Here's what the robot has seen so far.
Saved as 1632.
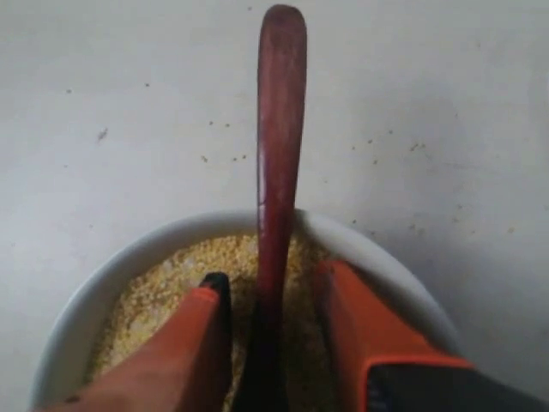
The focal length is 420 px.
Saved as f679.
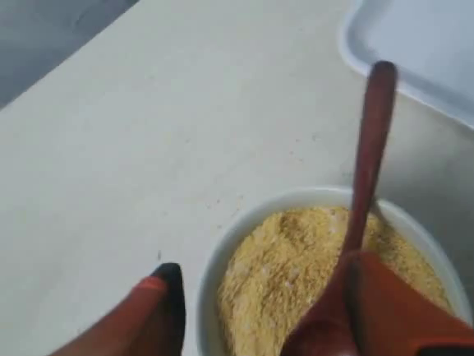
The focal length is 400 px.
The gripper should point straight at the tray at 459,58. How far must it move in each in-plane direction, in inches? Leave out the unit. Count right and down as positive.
(+4.6, -2.2)
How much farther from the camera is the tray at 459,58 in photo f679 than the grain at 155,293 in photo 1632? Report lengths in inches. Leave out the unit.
4.3
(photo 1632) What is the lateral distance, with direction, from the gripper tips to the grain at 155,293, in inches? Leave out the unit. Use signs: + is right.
-1.5
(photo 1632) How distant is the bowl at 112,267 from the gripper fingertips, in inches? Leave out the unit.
2.0
